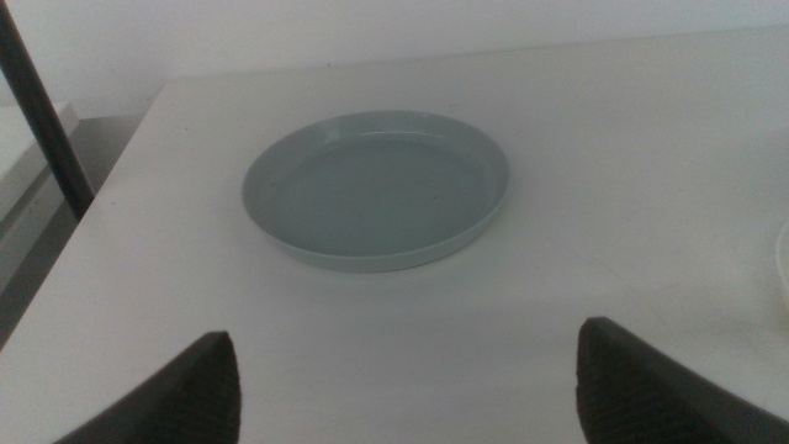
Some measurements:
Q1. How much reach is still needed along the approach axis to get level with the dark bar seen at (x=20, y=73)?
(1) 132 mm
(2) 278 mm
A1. (2) 278 mm

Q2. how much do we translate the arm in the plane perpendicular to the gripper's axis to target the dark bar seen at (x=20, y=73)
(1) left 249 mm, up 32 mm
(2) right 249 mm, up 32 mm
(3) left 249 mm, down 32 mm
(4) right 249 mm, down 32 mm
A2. (1) left 249 mm, up 32 mm

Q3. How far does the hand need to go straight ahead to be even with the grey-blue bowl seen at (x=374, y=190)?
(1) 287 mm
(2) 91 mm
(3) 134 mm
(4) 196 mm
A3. (1) 287 mm

